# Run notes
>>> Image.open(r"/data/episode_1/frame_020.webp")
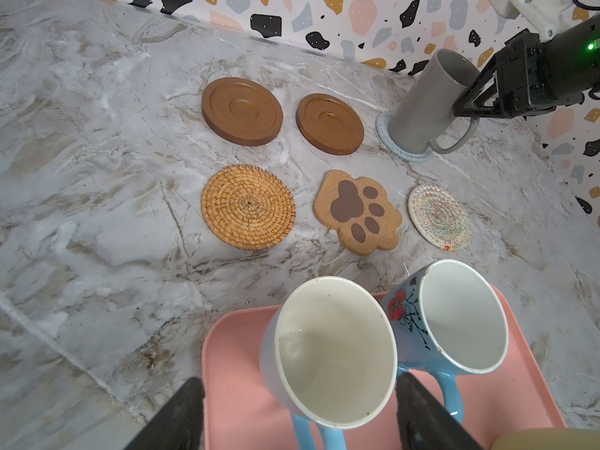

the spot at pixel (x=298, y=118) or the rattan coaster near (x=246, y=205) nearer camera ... the rattan coaster near (x=246, y=205)
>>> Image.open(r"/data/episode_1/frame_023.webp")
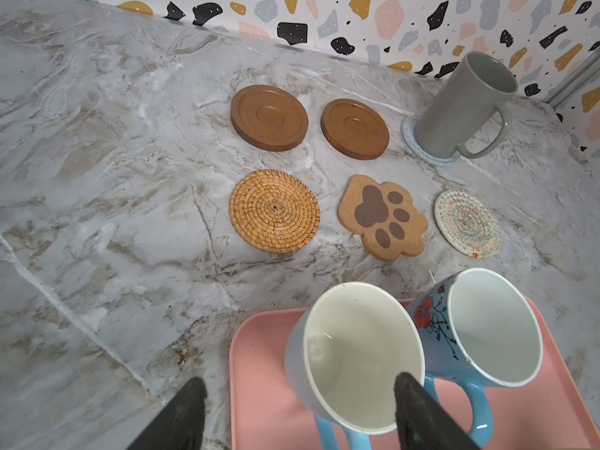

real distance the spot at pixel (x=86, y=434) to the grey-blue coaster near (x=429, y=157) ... 500 mm
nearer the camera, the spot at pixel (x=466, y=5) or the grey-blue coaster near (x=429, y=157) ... the grey-blue coaster near (x=429, y=157)
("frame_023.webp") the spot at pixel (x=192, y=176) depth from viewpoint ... 314 mm
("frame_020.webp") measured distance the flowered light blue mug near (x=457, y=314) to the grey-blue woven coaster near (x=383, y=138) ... 290 mm
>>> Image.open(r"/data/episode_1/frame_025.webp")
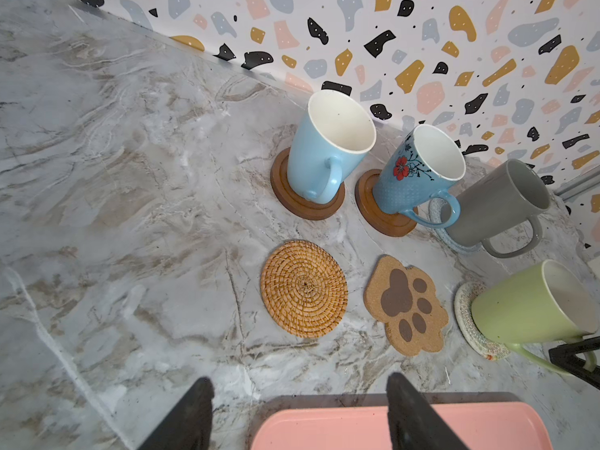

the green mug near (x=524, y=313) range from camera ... 313 mm
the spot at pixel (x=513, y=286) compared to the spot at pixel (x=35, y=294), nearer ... the spot at pixel (x=35, y=294)
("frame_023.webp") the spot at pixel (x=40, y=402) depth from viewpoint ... 194 mm
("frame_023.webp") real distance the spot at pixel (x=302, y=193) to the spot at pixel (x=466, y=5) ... 481 mm
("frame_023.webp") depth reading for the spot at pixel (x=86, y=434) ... 192 mm
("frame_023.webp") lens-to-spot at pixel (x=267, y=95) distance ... 397 mm
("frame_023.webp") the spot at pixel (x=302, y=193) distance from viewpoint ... 338 mm
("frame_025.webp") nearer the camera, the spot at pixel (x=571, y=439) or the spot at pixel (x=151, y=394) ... the spot at pixel (x=151, y=394)
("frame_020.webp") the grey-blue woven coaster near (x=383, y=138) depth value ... 447 mm
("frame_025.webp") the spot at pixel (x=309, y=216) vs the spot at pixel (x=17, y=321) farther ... the spot at pixel (x=309, y=216)
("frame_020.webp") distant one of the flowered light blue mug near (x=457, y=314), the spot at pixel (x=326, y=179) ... the spot at pixel (x=326, y=179)
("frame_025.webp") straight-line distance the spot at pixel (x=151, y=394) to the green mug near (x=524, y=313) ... 397 mm
